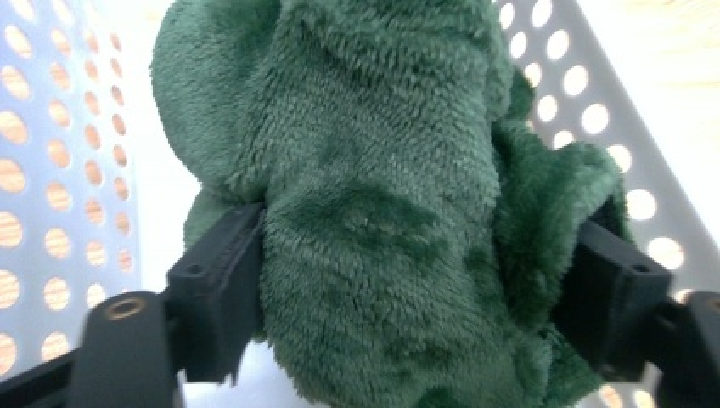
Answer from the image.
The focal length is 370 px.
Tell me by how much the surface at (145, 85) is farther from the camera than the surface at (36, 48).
About 5.7 centimetres.
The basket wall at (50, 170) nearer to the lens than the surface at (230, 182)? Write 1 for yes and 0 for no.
0
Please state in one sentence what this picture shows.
The picture shows a fluffy green fabric item between the dark fingers of a gripper, above a pale container with perforated sides.
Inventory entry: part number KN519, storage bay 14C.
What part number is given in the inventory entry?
The part number given is KN519.
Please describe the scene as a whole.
A soft, dark green fabric item fills the centre of the view, with black gripper fingers on either side of it. Behind it is a pale container whose sides are perforated with rows of round holes. A light surface with a wood-like appearance is visible through the holes and beyond the container.
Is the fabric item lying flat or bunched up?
Bunched up
